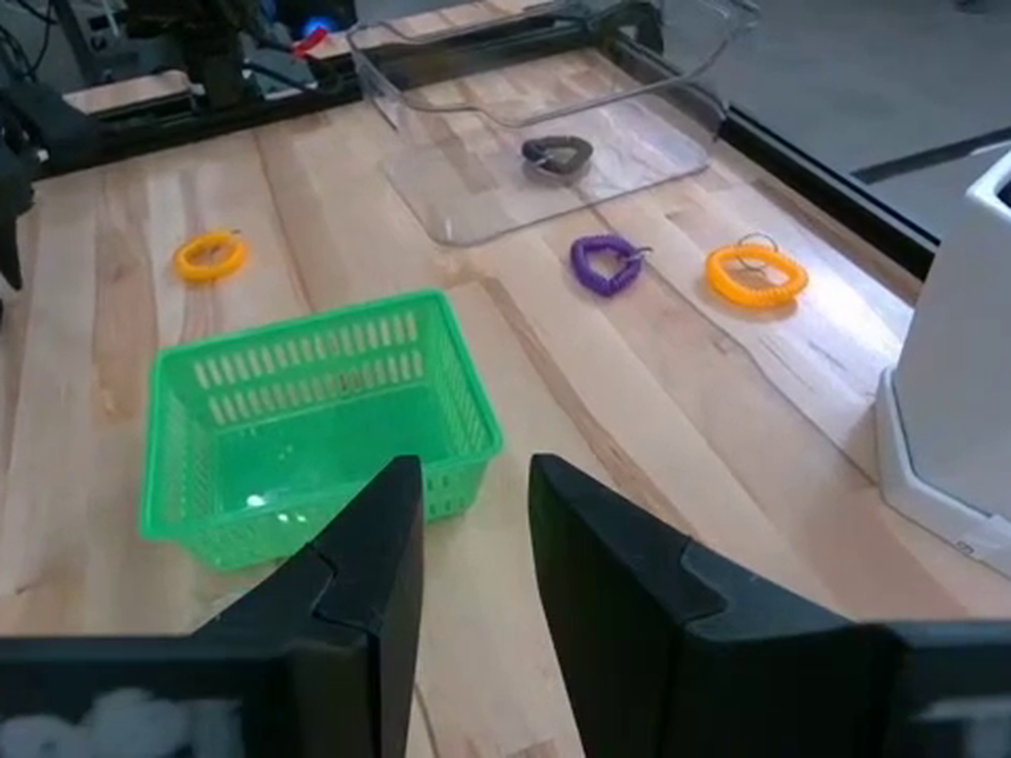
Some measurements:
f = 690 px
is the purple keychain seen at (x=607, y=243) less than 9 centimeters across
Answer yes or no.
Yes
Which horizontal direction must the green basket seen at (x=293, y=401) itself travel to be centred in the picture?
Right
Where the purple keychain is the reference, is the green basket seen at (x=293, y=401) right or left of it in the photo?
Left
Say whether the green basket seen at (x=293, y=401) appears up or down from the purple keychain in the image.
Down
